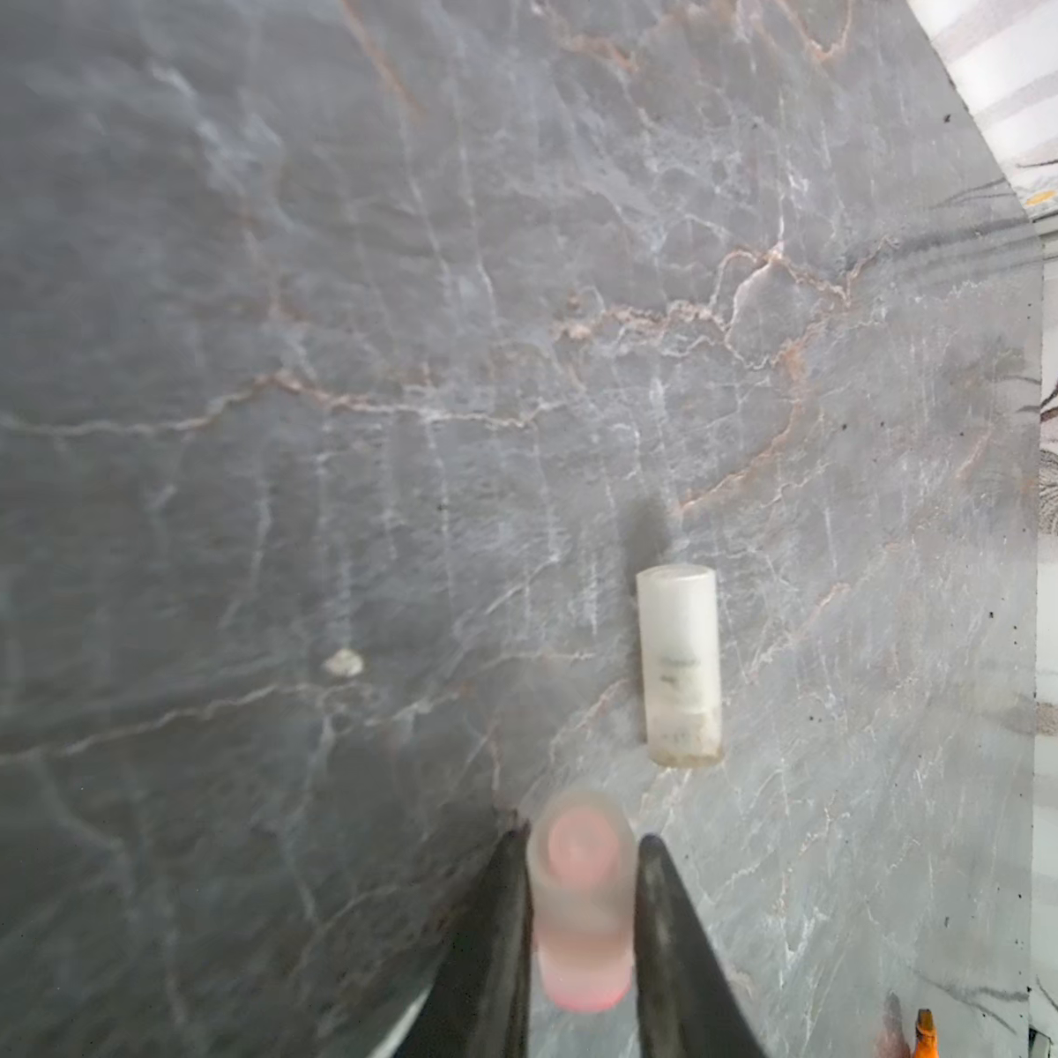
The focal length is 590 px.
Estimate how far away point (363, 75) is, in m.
0.077
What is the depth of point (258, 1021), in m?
0.070
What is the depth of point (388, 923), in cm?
8.2
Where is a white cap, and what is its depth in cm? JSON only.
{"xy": [677, 664], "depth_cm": 11.3}
